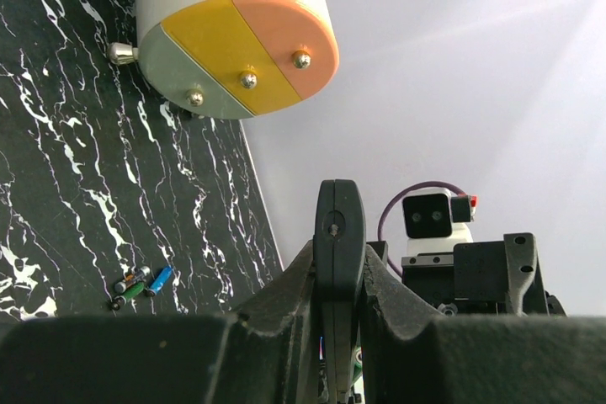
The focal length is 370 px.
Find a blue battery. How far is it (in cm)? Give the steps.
Location: (165, 273)
Edge pixels: (147, 296), (171, 268)
Span in pixels = sqrt((171 - 147)^2 + (296 - 268)^2) = 37 px
Actual span ≈ 4.4 cm
Depth = focal length * actual span / span in pixels = 370 * 4.4 / 37 = 44.0 cm
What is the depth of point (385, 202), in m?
0.798
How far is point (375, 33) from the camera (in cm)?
74.0
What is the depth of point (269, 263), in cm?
73.1
